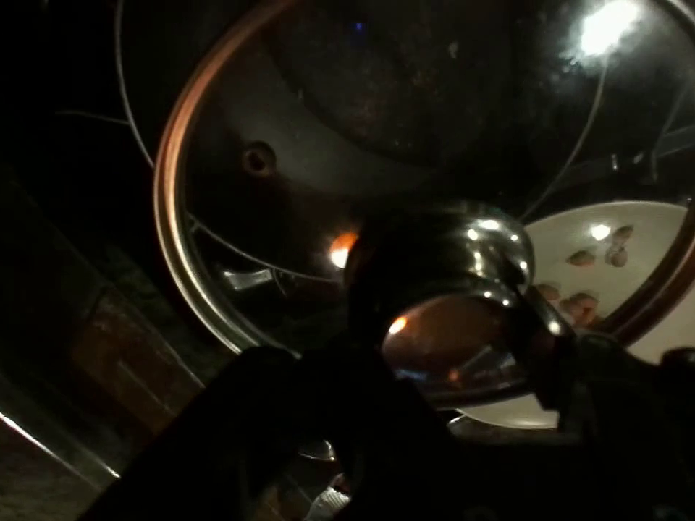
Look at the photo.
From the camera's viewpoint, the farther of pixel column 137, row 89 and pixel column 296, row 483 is pixel column 296, row 483.
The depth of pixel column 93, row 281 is 39.2 cm.
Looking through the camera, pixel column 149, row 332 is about 43.5 cm away.
